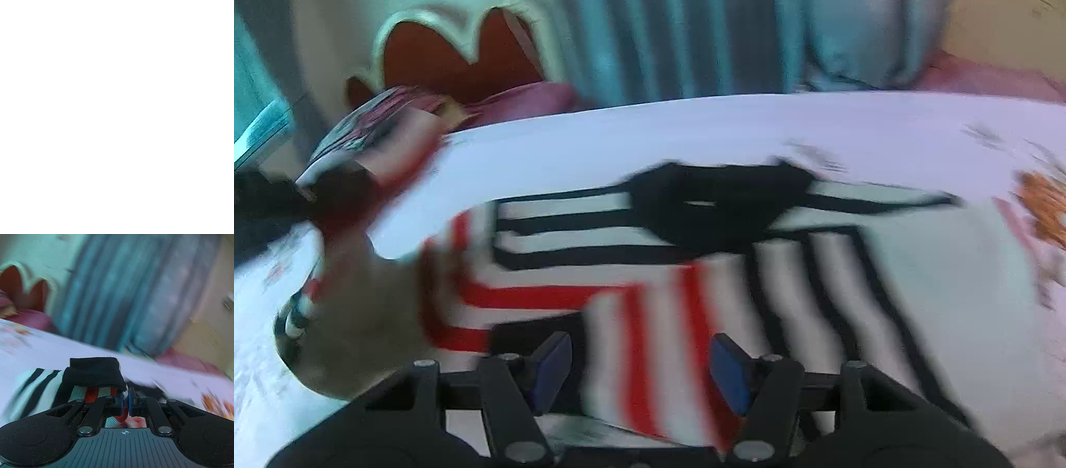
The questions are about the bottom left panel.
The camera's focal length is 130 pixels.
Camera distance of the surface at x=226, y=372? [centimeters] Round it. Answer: roughly 210 centimeters
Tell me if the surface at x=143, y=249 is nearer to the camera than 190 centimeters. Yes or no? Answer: yes
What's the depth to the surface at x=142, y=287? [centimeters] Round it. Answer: roughly 130 centimeters
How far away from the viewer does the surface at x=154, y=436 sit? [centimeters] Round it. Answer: roughly 5 centimeters
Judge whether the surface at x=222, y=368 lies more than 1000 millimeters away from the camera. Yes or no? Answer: yes
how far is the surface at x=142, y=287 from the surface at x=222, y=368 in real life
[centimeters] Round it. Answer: roughly 217 centimeters
